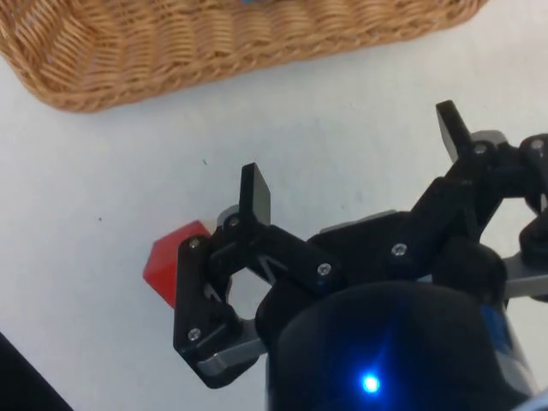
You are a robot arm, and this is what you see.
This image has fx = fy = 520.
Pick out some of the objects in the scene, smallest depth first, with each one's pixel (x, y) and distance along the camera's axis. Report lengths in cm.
brown wicker basket: [72, 55]; 34.8 cm
red block: [159, 271]; 43.0 cm

